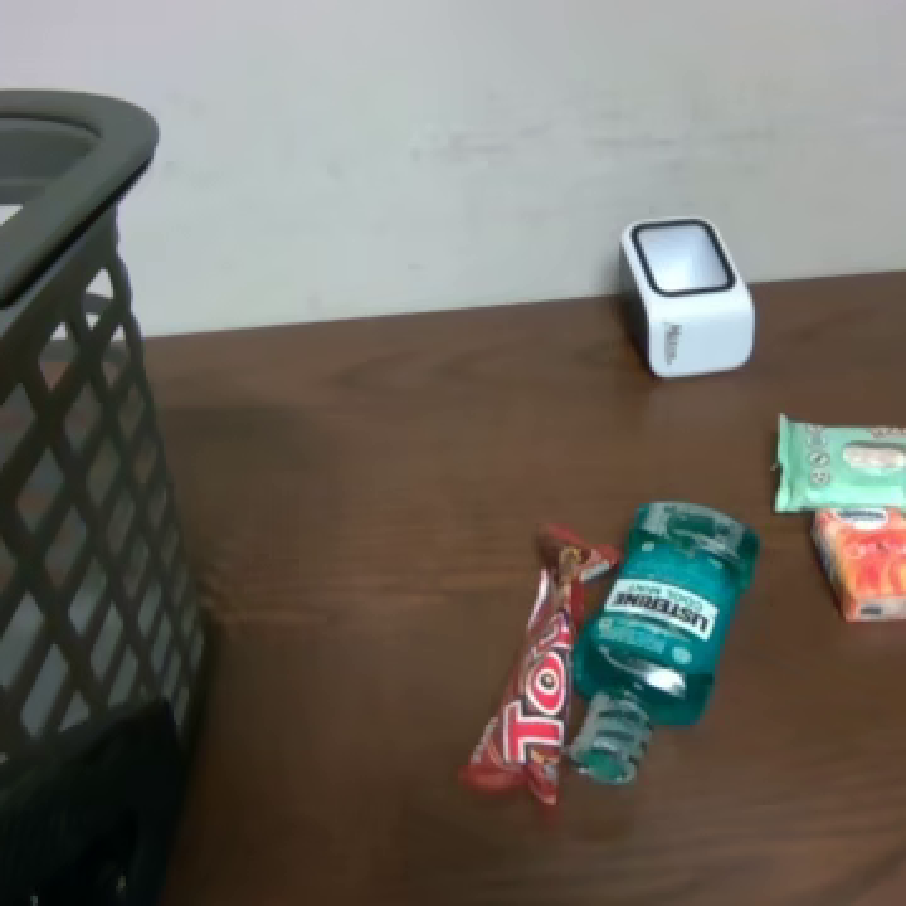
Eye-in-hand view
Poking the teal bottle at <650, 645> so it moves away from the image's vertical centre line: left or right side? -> Left.
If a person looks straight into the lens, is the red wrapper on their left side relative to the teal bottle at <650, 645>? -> No.
